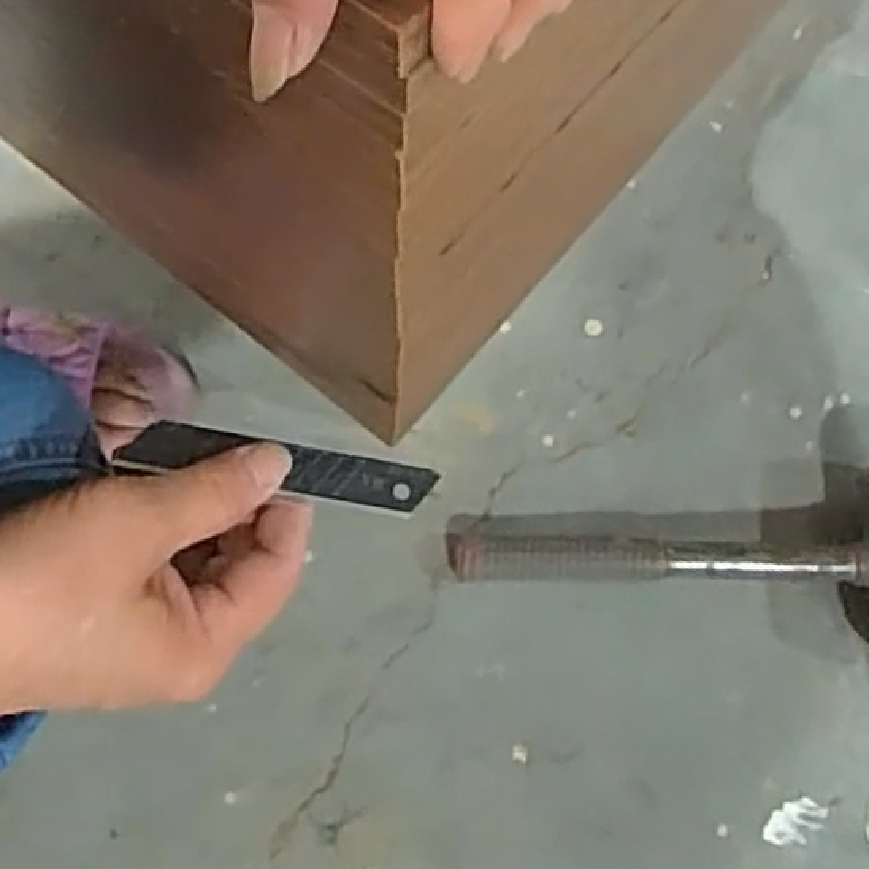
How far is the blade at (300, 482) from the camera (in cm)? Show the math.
Opposite edges: (128, 442), (432, 490)
True span: about 10.1 cm
Apparent span = sqrt((432 - 128)^2 + (490 - 442)^2) = 308 px
Focal length: about 1100 px
Distance = focal length * true span / apparent span = 1100 * 10.1 / 308 = 36.1 cm
